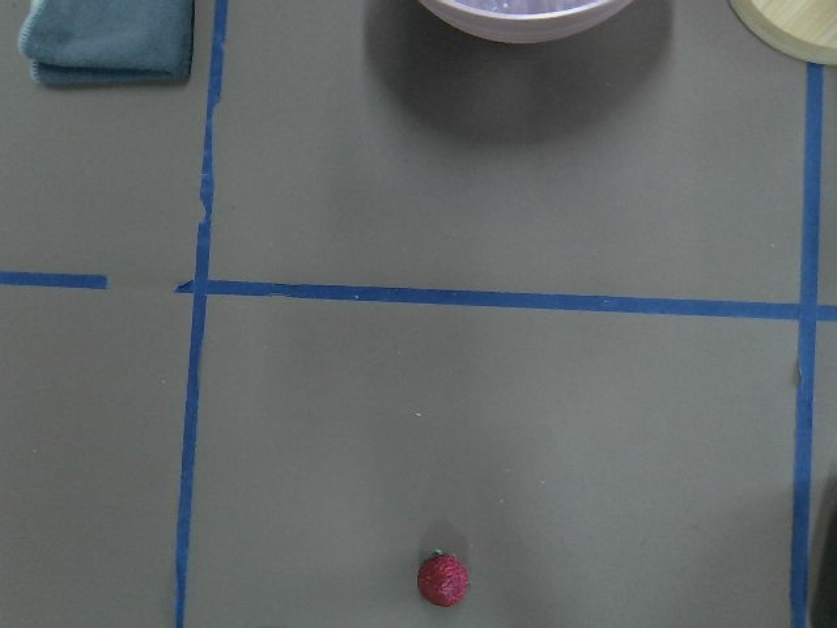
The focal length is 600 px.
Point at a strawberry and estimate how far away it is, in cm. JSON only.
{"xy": [442, 576], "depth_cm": 36.8}
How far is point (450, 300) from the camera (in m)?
0.401
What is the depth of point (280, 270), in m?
0.417
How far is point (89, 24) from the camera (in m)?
0.426
